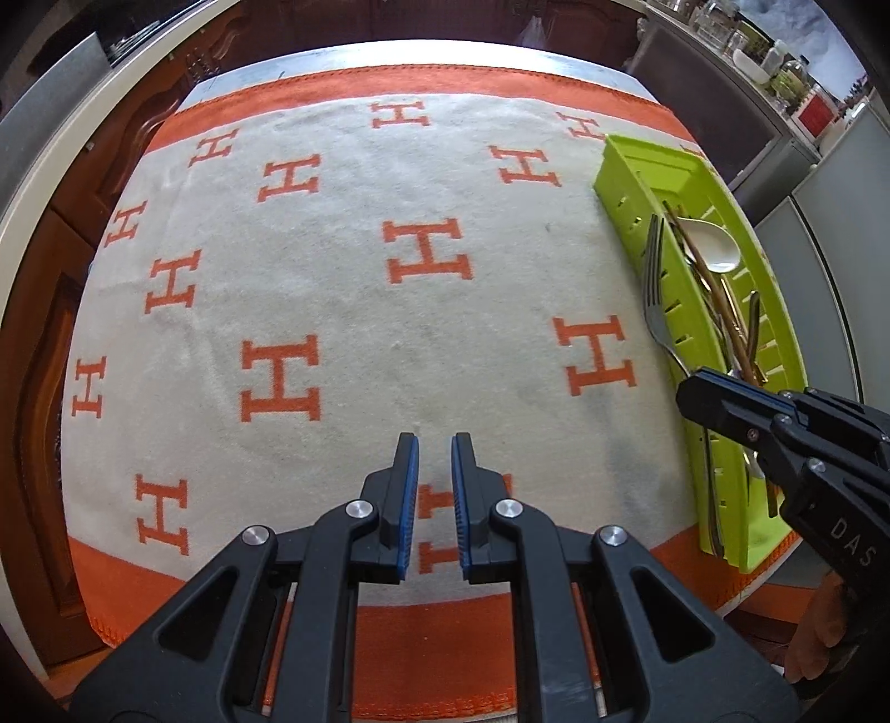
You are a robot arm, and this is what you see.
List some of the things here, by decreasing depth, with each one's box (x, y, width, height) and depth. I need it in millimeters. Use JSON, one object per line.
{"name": "white spoon", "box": [678, 217, 63, 57], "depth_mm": 182}
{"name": "orange and white tablecloth", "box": [62, 65, 729, 654], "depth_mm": 182}

